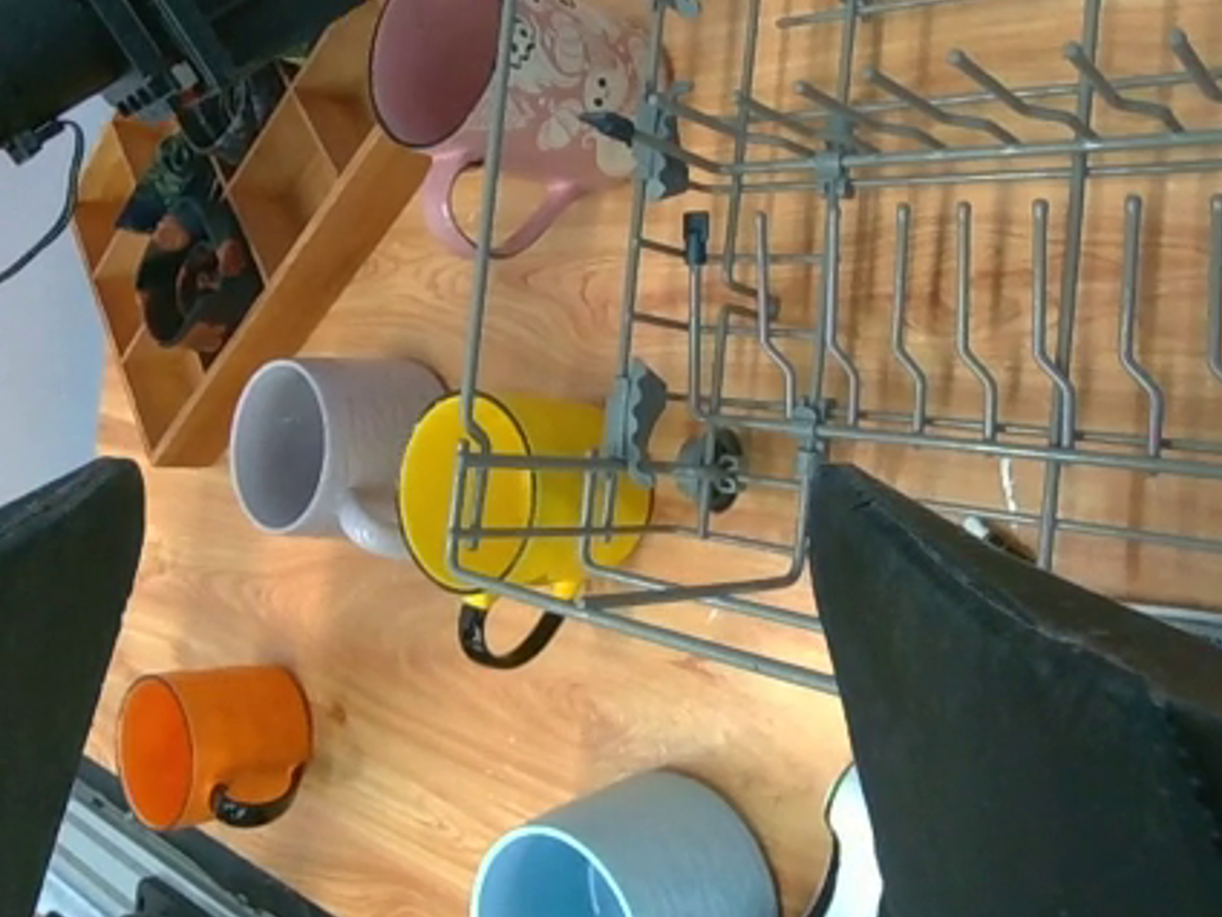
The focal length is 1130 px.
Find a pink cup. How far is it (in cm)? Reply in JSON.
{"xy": [574, 56], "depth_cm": 48.0}
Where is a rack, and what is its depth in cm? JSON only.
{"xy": [1056, 220], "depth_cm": 40.7}
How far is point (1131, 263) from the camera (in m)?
0.385
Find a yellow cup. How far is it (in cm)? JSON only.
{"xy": [531, 425], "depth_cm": 47.4}
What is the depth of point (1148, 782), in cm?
7.0
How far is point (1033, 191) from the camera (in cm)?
41.3
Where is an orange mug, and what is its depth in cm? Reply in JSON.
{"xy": [211, 739], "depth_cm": 62.6}
